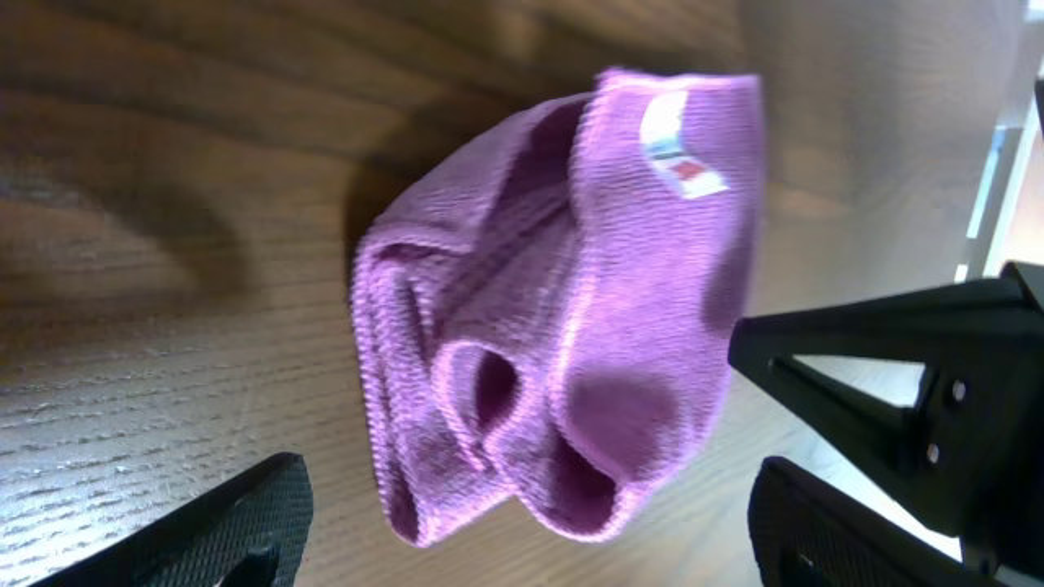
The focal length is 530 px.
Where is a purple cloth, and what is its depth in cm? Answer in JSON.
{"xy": [548, 284], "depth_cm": 12.8}
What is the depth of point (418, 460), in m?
0.143
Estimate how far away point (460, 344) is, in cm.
12.4
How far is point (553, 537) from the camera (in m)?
0.226
